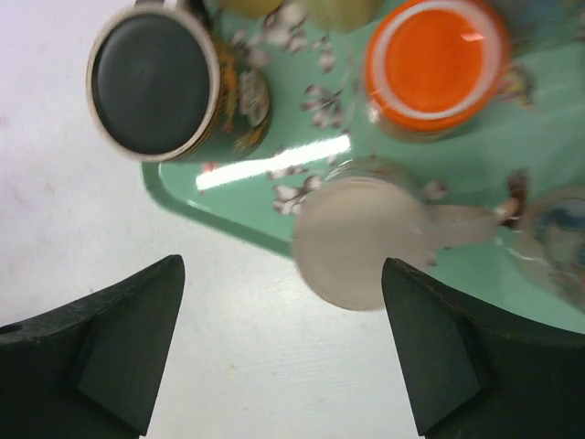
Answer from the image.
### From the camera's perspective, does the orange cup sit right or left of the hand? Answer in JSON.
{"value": "right"}

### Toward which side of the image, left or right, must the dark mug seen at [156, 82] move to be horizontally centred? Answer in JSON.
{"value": "right"}

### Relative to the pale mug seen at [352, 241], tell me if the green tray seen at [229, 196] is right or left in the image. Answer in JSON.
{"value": "left"}

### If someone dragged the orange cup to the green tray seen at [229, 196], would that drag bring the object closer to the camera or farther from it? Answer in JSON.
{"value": "farther"}

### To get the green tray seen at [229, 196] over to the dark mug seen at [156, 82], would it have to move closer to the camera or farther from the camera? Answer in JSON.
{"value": "closer"}

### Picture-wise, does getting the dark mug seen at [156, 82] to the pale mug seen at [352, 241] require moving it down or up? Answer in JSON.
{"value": "down"}

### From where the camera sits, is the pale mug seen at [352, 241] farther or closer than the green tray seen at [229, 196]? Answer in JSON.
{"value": "closer"}

